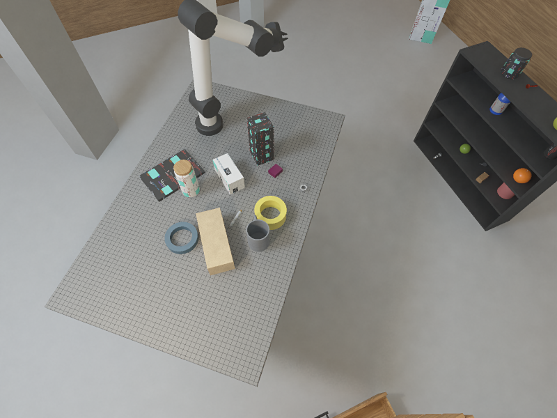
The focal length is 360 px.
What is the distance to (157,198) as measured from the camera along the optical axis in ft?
4.386

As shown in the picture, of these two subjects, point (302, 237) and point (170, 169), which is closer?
point (302, 237)

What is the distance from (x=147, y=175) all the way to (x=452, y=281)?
164.8 centimetres

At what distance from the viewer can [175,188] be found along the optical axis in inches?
53.51

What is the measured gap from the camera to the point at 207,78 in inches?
51.11

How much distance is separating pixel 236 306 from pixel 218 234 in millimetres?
242

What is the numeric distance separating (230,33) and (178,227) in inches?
26.53

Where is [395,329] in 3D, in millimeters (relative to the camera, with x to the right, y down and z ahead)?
(593, 614, 1845)

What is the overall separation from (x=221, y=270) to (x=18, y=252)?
1.515 meters

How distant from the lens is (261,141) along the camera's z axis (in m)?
1.316

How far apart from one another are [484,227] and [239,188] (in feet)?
5.132

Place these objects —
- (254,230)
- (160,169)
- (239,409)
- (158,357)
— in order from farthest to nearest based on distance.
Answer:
(158,357), (239,409), (160,169), (254,230)

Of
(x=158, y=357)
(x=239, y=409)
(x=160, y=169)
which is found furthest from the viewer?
(x=158, y=357)

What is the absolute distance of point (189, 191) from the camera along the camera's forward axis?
1.318 metres

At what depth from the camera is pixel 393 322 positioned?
6.114ft

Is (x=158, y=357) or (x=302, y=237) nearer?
(x=302, y=237)

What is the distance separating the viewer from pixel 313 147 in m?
1.482

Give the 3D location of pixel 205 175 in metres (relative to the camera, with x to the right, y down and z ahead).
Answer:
(-0.284, -0.128, 1.405)

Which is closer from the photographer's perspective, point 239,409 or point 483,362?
point 239,409

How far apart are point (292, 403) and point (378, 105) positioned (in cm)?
201.1

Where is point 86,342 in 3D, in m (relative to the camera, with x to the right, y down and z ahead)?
(-0.950, 0.660, 1.797)

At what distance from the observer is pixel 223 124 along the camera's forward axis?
5.003ft

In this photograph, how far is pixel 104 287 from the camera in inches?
46.52
